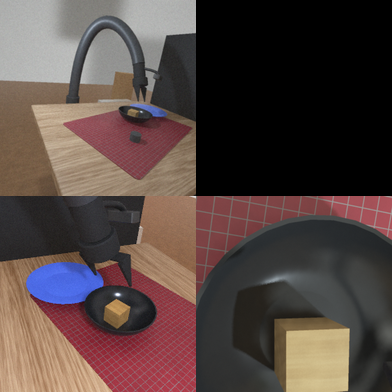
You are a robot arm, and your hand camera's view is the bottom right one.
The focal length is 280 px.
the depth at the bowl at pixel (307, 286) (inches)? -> ~8.9 inches
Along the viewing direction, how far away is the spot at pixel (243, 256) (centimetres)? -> ~18.4 centimetres
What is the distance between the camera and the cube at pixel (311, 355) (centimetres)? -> ~18.6 centimetres
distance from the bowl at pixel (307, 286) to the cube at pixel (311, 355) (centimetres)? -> ~6.2 centimetres
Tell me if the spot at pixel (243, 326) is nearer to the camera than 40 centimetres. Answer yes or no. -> yes
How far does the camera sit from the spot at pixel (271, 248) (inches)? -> ~7.7 inches
